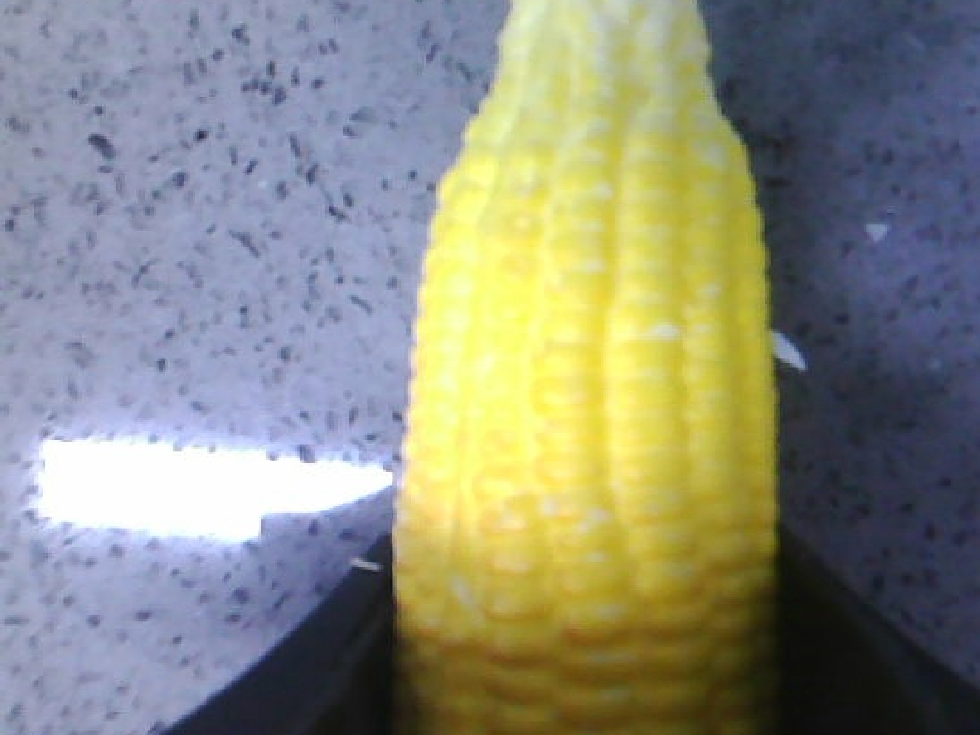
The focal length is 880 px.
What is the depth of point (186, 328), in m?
0.135
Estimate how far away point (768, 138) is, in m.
0.133
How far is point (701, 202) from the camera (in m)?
0.095
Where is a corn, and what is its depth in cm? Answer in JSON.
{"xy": [585, 528], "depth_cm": 8.6}
